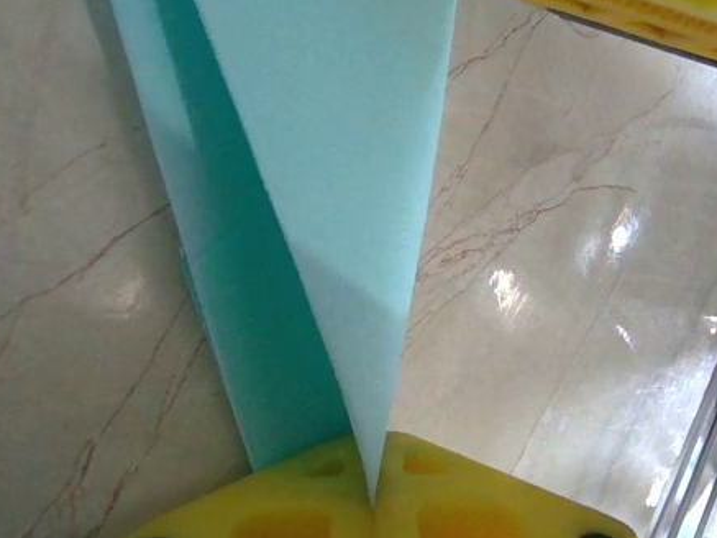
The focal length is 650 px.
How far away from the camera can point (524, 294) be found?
0.124 m

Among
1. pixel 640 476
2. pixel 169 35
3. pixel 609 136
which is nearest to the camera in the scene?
pixel 169 35

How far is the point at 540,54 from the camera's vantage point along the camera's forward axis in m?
0.113

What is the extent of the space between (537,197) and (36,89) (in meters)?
0.090

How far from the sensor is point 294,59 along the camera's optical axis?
63 millimetres

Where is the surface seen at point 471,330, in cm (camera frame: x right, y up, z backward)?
(2.0, -1.1, -11.3)

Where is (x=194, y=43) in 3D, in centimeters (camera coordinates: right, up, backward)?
(-1.6, 2.2, -6.1)

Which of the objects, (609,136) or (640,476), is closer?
(609,136)

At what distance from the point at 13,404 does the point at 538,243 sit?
9.4cm

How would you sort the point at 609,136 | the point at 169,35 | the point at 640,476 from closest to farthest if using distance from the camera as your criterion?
the point at 169,35 < the point at 609,136 < the point at 640,476

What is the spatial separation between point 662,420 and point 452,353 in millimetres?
118

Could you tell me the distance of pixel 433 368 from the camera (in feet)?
0.353

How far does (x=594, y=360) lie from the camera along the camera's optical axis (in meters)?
0.152

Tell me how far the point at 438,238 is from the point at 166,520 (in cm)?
5.6

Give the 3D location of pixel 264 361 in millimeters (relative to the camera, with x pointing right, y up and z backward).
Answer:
(-11, -11, -77)

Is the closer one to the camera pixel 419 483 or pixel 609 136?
pixel 419 483

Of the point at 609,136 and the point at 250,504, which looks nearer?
the point at 250,504

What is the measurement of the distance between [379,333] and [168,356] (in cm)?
2.4

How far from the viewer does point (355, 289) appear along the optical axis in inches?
2.88

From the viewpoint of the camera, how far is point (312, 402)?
0.083 meters

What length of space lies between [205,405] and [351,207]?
0.096ft

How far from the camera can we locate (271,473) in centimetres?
7.9

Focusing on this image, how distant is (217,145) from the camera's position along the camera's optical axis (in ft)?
0.216
